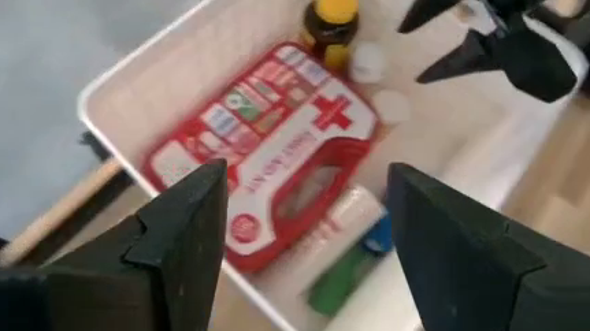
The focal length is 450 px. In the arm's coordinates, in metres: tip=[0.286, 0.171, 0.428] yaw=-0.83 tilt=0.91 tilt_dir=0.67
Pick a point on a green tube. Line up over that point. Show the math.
Green tube: pixel (342, 274)
Going straight down, the gripper lands at: (263, 309)
Gap right in the image ≈ 0.094 m
Gap up in the image ≈ 0.058 m
Image right, in the arm's axes = (cos(yaw), sin(yaw)) = (cos(-0.83), sin(-0.83)) = (0.675, -0.738)
Image up, in the arm's axes = (-sin(yaw), cos(yaw)) = (0.738, 0.675)
Move = gap right × image right + gap up × image up = 0.094 × (0.675, -0.738) + 0.058 × (0.738, 0.675) = (0.106, -0.030) m
Target = tip + move = (0.286, 0.171) + (0.106, -0.030) = (0.392, 0.141) m
Length of the move = √(0.106² + (-0.030)²) = 0.110 m
Lined up before the move (within 0.02 m)? 0.110 ≥ 0.02, so no
